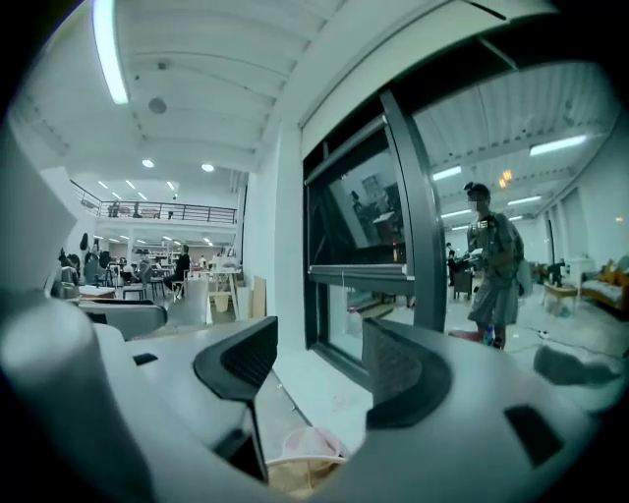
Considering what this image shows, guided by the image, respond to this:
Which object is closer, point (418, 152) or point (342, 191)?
point (418, 152)

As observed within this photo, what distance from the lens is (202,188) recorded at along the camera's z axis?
534.2 cm

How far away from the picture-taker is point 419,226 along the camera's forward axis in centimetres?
48.4

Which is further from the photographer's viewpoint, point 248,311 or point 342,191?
point 248,311

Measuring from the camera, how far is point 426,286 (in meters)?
0.452

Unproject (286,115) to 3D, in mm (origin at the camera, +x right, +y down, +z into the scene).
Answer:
(-336, -1331, 1172)

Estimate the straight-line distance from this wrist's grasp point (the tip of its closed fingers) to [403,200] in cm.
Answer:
61.9

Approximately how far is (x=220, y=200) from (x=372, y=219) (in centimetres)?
736.6

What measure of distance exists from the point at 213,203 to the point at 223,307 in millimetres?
5629

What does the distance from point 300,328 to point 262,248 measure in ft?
2.741

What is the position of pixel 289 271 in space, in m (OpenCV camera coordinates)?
(-0.238, 0.184, 1.134)

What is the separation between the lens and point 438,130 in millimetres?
1365

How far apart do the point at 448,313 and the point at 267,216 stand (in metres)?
3.608

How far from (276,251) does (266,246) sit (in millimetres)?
248

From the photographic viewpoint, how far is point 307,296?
1.179 m

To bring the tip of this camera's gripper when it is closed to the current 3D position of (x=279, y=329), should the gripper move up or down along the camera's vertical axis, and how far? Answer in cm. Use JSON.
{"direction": "down", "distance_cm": 58.2}

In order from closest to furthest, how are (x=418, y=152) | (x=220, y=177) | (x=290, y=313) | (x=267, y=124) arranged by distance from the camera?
(x=418, y=152) → (x=290, y=313) → (x=267, y=124) → (x=220, y=177)

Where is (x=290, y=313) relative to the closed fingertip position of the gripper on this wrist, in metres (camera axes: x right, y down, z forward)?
(-0.227, 0.469, 0.998)

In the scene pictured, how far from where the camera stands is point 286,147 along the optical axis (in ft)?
3.938

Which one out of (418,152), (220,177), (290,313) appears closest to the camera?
(418,152)

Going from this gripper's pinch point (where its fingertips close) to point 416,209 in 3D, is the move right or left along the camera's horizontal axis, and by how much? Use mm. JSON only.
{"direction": "right", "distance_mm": 368}

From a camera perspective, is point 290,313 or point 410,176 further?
point 290,313

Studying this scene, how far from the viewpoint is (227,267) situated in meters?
2.002

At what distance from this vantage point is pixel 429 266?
0.447 meters

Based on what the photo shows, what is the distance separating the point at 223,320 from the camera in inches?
73.76

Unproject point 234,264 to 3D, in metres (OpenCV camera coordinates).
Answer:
(-1.383, 0.270, 2.194)

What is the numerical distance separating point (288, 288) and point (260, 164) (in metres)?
1.787
